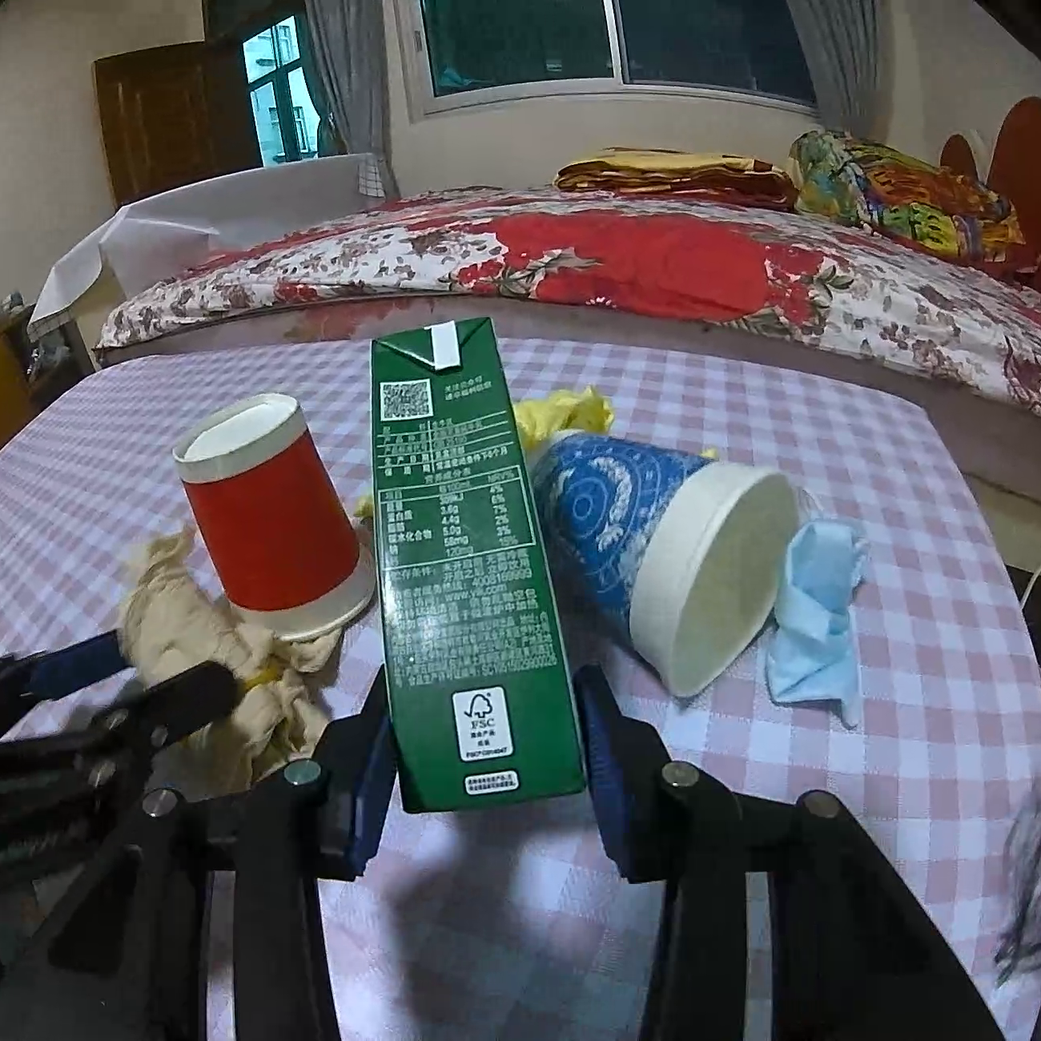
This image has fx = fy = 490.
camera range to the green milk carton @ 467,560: 10.8 cm
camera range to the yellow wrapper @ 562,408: 19.0 cm
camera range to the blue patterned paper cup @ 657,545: 11.8 cm
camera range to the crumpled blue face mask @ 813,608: 12.4 cm
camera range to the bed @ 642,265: 35.0 cm
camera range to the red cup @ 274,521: 16.0 cm
